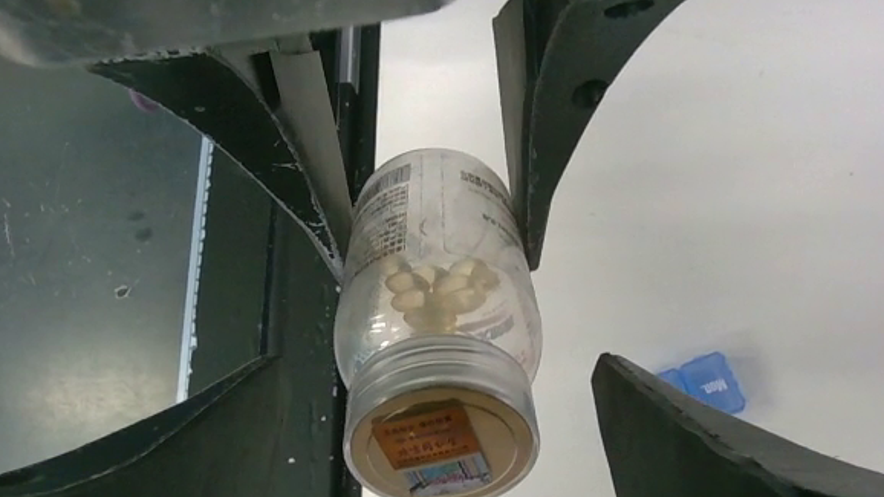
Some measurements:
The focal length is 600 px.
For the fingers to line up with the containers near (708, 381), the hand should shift 16.7cm to the right.
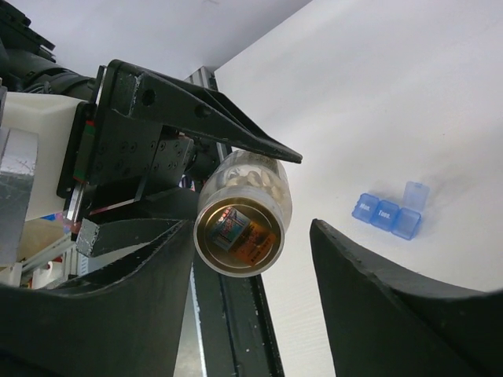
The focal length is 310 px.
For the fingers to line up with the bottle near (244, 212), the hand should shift 0.3cm to the left.
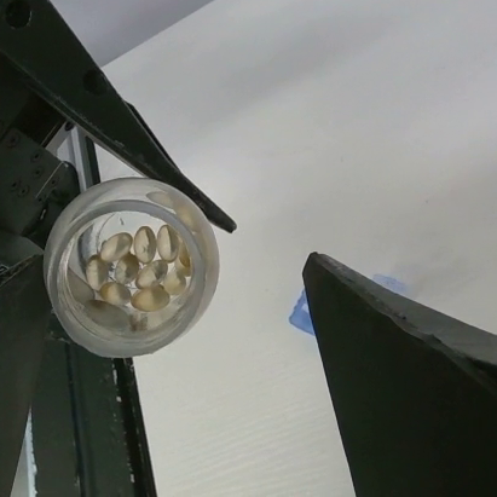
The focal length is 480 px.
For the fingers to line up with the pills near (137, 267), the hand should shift 1.0cm to the left.
